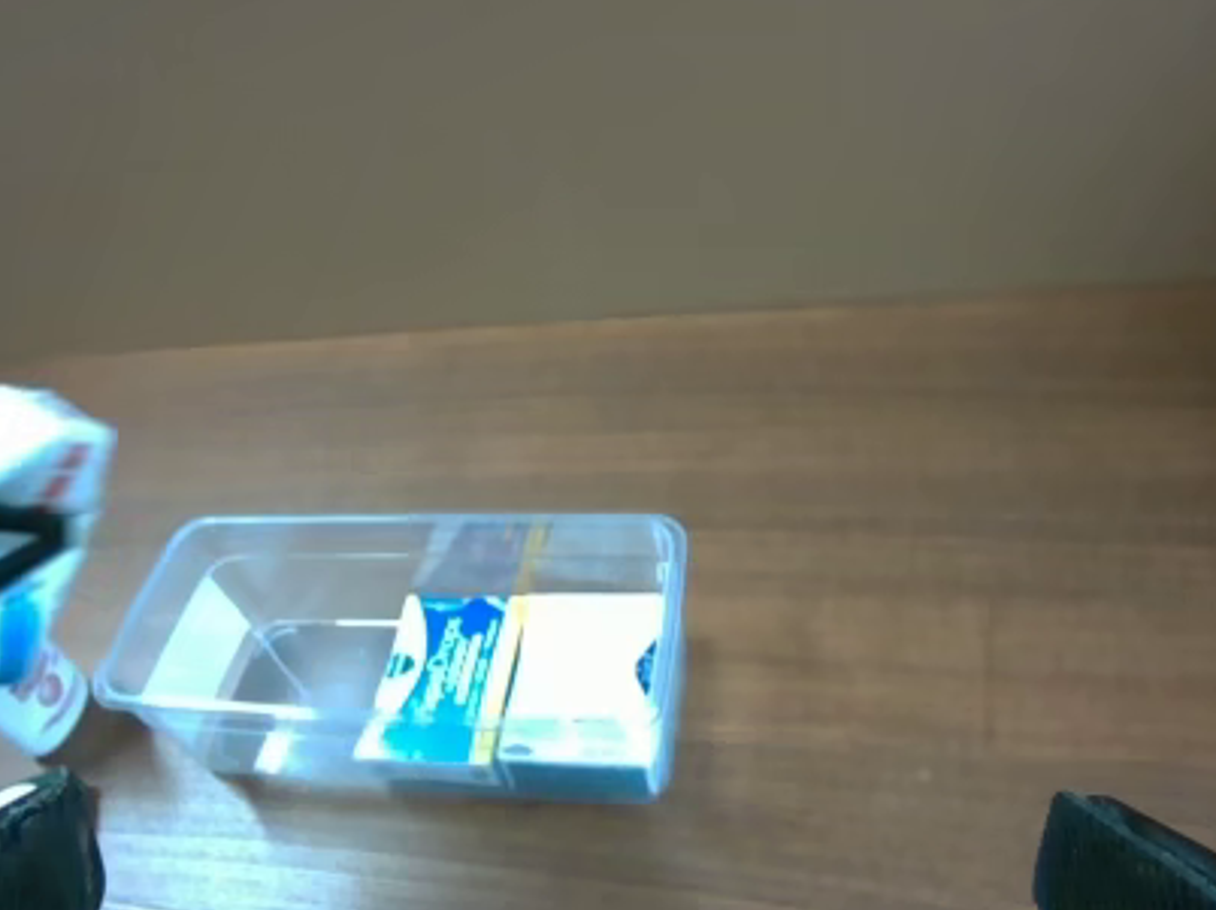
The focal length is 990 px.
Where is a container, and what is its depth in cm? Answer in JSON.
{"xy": [503, 618], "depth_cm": 56.9}
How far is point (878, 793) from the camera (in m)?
0.502
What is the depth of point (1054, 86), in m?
0.630
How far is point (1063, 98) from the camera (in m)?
0.636
